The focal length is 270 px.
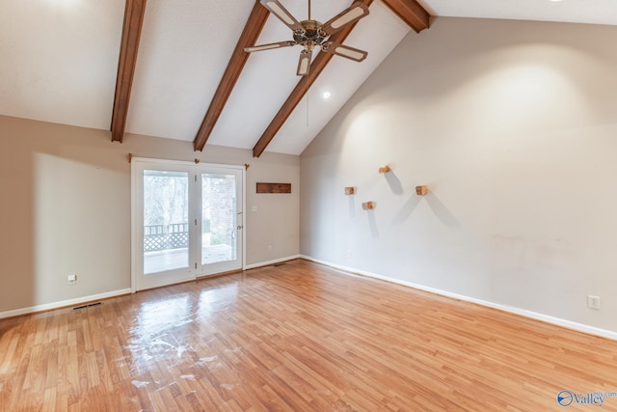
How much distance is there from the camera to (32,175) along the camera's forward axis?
3.52m

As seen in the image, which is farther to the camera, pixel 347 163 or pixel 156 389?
pixel 347 163

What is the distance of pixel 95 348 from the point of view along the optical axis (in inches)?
107

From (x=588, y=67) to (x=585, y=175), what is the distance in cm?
118

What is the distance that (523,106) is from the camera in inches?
131

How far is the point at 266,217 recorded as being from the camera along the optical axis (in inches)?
236

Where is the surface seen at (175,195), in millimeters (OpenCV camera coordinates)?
(-2323, -186, 4680)

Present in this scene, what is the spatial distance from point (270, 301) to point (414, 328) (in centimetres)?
197

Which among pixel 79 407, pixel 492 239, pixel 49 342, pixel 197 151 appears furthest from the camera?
pixel 197 151

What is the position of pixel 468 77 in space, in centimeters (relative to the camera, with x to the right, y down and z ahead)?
(225, -181, 377)

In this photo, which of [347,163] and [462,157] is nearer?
[462,157]

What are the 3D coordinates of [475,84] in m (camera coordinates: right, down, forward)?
(2.32, -1.69, 3.71)

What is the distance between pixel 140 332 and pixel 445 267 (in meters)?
4.16

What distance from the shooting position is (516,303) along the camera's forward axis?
3.44 meters

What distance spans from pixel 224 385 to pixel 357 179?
3.99m

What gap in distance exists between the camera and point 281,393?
210 centimetres

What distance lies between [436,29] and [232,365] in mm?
5209

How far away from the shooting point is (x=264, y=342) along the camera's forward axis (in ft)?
9.33

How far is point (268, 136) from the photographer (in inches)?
211

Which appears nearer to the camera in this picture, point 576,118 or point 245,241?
point 576,118

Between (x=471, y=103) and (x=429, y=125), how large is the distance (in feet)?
2.05

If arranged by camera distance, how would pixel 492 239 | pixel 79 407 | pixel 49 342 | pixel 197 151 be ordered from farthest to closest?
1. pixel 197 151
2. pixel 492 239
3. pixel 49 342
4. pixel 79 407

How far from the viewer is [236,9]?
3189mm
